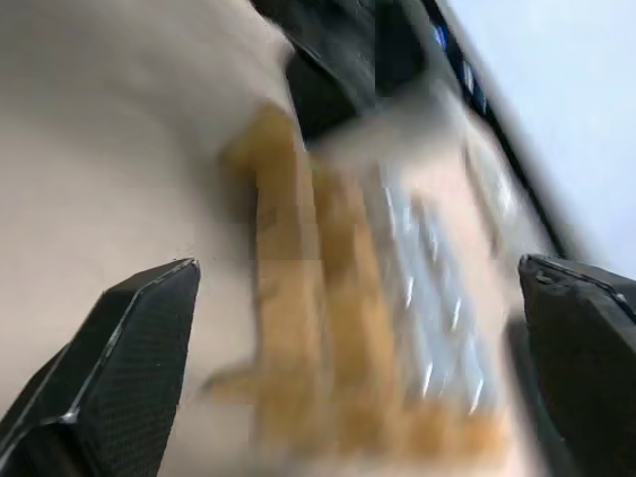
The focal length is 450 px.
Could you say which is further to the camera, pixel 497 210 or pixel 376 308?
pixel 497 210

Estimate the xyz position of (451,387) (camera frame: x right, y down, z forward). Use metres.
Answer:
(0.066, 0.073, 0.218)

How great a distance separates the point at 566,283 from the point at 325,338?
0.384 ft

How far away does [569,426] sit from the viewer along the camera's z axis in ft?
0.251

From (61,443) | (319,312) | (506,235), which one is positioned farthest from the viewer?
(506,235)

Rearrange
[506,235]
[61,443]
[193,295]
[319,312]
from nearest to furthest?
1. [61,443]
2. [193,295]
3. [319,312]
4. [506,235]

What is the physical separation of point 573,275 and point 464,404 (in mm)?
165

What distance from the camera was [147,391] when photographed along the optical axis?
0.233ft

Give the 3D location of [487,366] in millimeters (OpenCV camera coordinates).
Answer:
(94, 71, 245)

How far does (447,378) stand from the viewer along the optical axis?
218 mm

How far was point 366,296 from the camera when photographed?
0.219 m

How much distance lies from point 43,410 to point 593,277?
0.086m

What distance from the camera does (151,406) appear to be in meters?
0.072

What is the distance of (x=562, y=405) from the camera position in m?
0.079

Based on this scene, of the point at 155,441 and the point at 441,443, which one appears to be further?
the point at 441,443

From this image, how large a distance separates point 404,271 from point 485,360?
0.067 m

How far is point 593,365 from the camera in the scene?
7.0 centimetres

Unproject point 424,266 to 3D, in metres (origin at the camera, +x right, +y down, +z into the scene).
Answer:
(0.062, 0.016, 0.259)

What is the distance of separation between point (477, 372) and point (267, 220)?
0.140 m

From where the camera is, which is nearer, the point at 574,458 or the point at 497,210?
the point at 574,458

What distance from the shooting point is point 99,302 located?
0.233 ft

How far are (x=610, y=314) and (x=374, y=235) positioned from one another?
18.4 centimetres

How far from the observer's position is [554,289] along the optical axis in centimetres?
8.3
